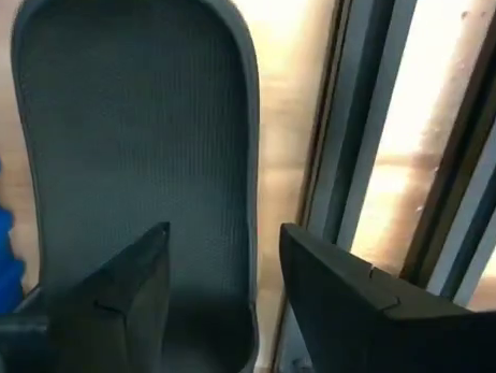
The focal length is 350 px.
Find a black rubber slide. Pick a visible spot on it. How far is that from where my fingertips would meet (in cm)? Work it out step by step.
Where the fingertips would meet: pixel (234, 237), depth: about 10.9 cm
Black rubber slide: pixel (134, 67), depth: about 11.9 cm
Ahead = object depth - fingertip depth = 11.9 - 10.9 = 1.0 cm
Right of the fingertips: about -3.3 cm
Down from the fingertips: about -5.6 cm
Total distance = sqrt(ahead^2 + right^2 + down^2) = sqrt(1.0^2 + (-3.3)^2 + (-5.6)^2) = 6.6 cm
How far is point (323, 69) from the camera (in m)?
0.13
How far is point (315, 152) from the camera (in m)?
0.15
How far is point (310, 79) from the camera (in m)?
0.14
